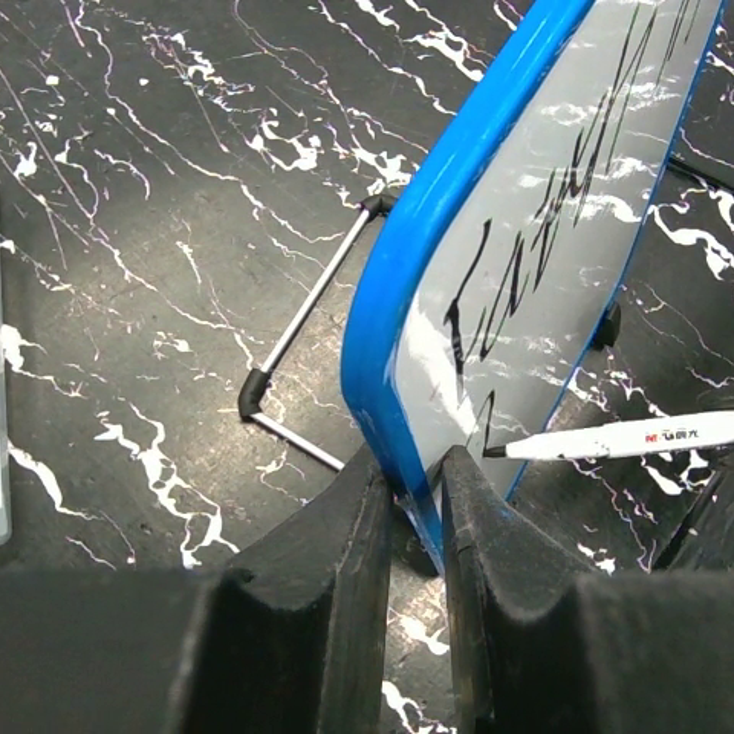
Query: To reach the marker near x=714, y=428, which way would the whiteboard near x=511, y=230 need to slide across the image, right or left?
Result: right
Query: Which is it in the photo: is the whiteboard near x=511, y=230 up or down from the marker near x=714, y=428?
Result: up
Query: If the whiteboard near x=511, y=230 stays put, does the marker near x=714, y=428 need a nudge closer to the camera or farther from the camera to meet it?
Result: closer
